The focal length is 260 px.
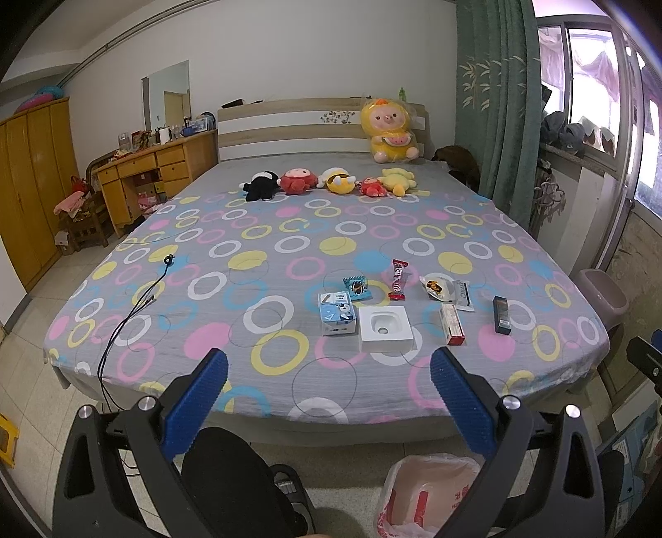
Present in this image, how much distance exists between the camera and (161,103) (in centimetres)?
289.8

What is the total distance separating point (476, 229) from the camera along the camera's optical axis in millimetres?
853

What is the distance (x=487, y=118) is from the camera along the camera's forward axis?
49.11 inches

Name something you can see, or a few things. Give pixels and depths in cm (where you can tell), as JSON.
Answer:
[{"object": "red candy wrapper", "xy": [398, 278], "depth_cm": 58.0}, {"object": "red-white box", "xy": [452, 324], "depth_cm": 46.2}, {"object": "dark box", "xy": [502, 315], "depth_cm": 47.6}, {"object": "blue-white carton", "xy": [337, 318], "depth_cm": 46.3}, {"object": "black cable", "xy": [130, 315]}, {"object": "blue wrapper", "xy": [356, 287], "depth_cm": 57.0}]

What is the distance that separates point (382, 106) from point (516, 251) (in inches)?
56.05

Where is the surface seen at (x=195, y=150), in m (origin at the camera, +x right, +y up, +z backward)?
(-1.045, 1.009, -1.611)

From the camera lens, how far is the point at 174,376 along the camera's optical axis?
0.388 m

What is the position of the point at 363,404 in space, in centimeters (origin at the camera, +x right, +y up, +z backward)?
(5.7, -20.3, -37.3)

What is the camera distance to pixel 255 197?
111.0cm

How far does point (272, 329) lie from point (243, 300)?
0.399 ft

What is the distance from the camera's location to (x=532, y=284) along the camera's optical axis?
22.84 inches

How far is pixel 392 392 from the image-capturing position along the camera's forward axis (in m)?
0.381

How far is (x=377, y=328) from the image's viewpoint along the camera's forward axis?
0.486 meters

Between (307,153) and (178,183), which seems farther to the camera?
(307,153)

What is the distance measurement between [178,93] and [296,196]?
449.3 centimetres

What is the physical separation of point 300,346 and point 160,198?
219.3 cm

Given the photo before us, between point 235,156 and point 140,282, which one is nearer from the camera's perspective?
point 140,282

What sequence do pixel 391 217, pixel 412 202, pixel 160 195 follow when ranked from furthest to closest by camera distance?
pixel 160 195 > pixel 412 202 > pixel 391 217
